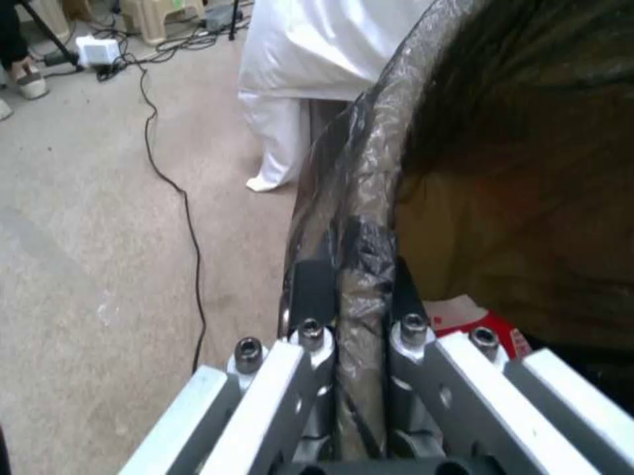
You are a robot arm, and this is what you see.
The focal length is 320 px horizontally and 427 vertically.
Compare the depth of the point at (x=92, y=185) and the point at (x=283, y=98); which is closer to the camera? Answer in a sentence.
In the comparison between the point at (x=92, y=185) and the point at (x=283, y=98), the closer to the camera is the point at (x=283, y=98).
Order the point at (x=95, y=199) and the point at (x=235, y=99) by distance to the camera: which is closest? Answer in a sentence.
Looking at the point at (x=95, y=199) and the point at (x=235, y=99), what sits nearer the lens is the point at (x=95, y=199).
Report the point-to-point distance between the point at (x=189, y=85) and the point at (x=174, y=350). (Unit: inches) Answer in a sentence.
Measured in 3D, the distance from the point at (x=189, y=85) to the point at (x=174, y=350) is 40.1 inches.
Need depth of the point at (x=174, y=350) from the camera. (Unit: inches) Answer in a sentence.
The point at (x=174, y=350) lies at roughly 24.2 inches from the camera.
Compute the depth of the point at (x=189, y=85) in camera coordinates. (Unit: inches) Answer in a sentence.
The point at (x=189, y=85) appears at a camera distance of 53.4 inches.
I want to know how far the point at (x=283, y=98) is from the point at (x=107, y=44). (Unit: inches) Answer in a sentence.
The Euclidean distance from the point at (x=283, y=98) to the point at (x=107, y=44) measures 45.2 inches.
